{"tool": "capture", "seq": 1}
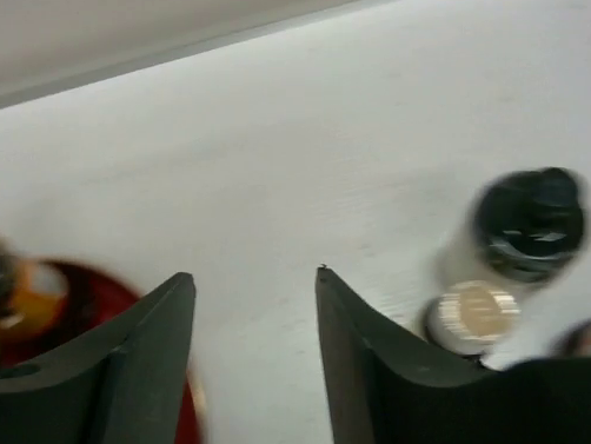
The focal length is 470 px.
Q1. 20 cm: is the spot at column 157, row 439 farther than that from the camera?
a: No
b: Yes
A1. a

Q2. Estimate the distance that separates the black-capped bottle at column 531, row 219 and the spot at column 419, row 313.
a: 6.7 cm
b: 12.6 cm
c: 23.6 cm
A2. b

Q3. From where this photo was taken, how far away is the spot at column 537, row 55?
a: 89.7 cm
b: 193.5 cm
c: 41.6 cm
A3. c

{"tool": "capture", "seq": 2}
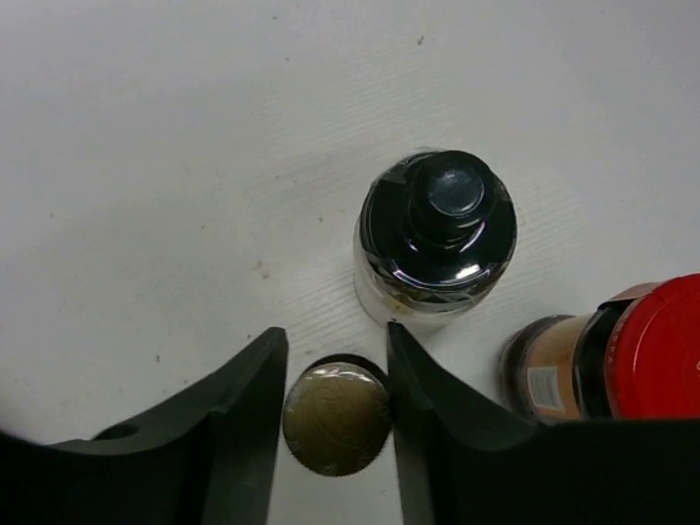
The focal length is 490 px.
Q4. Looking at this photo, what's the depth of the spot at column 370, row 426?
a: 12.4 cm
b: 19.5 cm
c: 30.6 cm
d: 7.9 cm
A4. a

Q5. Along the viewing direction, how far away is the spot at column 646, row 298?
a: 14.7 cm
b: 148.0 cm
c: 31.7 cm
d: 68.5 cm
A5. a

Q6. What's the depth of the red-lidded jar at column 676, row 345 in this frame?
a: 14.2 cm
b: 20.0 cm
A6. a

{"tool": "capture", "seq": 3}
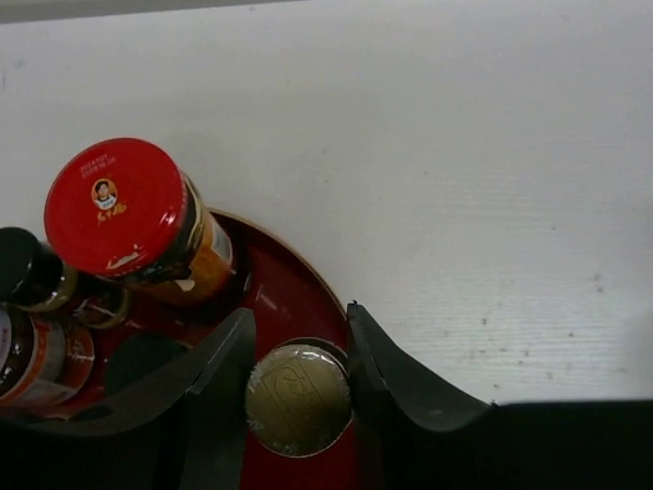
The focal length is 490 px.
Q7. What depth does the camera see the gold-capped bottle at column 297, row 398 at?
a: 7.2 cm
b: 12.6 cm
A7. b

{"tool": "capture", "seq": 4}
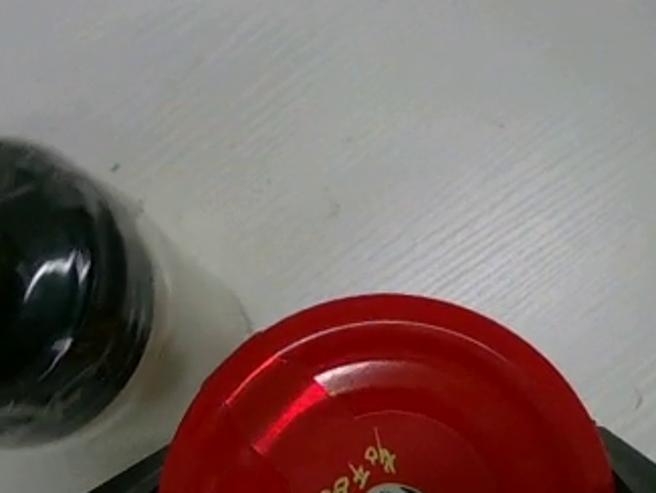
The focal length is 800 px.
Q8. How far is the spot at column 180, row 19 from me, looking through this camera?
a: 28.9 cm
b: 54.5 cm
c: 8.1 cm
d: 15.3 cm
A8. a

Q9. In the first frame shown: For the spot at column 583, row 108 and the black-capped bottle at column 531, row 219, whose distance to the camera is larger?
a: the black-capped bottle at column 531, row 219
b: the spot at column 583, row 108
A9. b

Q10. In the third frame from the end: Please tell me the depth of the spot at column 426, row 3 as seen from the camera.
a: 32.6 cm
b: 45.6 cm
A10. a

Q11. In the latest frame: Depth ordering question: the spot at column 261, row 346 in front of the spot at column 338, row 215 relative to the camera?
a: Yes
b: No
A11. a

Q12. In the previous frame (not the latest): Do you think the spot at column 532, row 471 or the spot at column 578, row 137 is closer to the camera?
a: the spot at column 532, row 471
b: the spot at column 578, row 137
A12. a

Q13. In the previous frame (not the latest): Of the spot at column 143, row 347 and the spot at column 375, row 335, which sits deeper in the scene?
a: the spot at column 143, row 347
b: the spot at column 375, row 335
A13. a

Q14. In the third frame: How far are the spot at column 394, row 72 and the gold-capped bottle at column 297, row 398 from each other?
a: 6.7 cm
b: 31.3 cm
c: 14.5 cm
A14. b

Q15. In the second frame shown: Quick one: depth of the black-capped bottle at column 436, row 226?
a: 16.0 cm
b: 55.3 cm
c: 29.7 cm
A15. a

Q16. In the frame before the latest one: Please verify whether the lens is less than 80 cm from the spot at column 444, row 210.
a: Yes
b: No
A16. a

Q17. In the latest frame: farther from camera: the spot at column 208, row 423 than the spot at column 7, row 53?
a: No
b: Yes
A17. a

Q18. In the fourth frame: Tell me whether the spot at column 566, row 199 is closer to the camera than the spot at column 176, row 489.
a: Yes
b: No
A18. b

